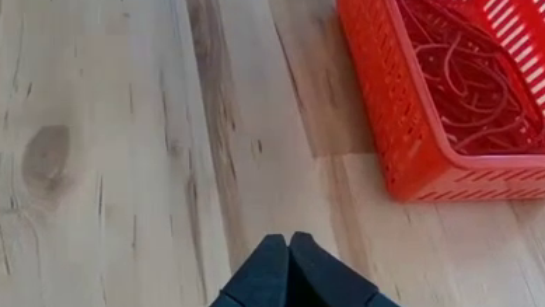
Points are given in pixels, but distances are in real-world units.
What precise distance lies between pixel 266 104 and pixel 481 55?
0.120m

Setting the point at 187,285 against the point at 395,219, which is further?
the point at 395,219

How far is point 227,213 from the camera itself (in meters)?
0.180

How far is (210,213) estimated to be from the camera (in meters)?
0.178

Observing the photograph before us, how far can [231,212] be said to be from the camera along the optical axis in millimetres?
181

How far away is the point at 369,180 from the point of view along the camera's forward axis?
0.204 metres

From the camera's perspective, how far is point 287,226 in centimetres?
18.3

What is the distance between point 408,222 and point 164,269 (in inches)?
4.09

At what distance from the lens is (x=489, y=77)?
24.1 cm

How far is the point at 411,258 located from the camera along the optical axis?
187mm

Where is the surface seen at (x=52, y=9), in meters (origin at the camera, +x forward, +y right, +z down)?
(0.215, -0.106, -0.069)

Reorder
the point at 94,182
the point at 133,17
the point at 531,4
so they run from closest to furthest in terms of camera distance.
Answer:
1. the point at 94,182
2. the point at 133,17
3. the point at 531,4

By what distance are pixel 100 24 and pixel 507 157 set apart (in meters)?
0.183

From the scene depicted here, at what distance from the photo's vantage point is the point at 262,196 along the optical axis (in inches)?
7.39

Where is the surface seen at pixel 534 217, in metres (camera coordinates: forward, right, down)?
(0.212, 0.119, 0.030)

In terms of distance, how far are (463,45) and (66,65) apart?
203 millimetres

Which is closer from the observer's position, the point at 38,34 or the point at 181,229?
the point at 181,229

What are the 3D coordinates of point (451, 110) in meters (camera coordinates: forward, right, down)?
(0.227, 0.087, -0.021)

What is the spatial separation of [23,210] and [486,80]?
8.86 inches

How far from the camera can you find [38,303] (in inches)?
5.79

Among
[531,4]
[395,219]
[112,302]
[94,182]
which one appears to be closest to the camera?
[112,302]

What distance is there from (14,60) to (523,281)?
0.238 meters
